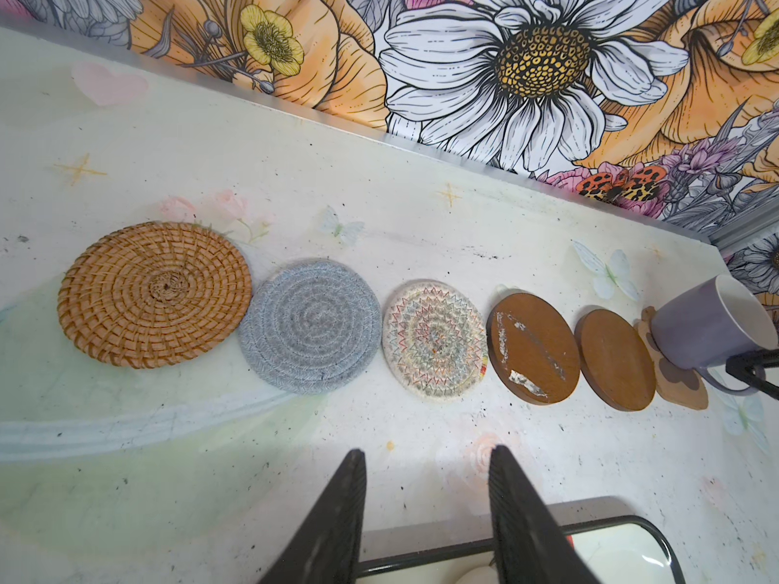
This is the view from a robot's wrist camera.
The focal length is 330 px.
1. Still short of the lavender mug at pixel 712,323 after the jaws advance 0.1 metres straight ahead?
Yes
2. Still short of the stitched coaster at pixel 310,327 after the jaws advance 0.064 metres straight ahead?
Yes
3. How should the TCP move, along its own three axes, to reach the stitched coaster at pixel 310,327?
The gripper should go 93 millimetres left, 60 millimetres down and 159 millimetres forward.
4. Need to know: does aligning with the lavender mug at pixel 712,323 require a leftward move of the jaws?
No
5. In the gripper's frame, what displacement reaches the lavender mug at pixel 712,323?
The TCP reaches the lavender mug at pixel 712,323 after a tool-frame translation of 314 millimetres right, 112 millimetres down and 237 millimetres forward.
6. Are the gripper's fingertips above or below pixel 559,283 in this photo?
In the photo, the gripper's fingertips are below pixel 559,283.
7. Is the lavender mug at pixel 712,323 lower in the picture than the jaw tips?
No.
